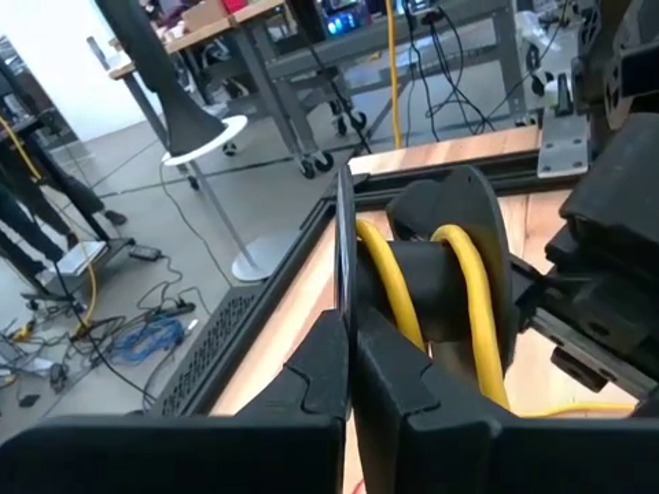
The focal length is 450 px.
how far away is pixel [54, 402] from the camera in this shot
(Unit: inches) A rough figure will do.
73 in
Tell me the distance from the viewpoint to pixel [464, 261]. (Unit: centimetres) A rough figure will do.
13 cm
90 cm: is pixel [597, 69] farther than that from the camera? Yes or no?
no
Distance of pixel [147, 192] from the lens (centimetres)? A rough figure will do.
380 cm
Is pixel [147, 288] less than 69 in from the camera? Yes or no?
no
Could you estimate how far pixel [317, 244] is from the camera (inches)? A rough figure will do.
24 in
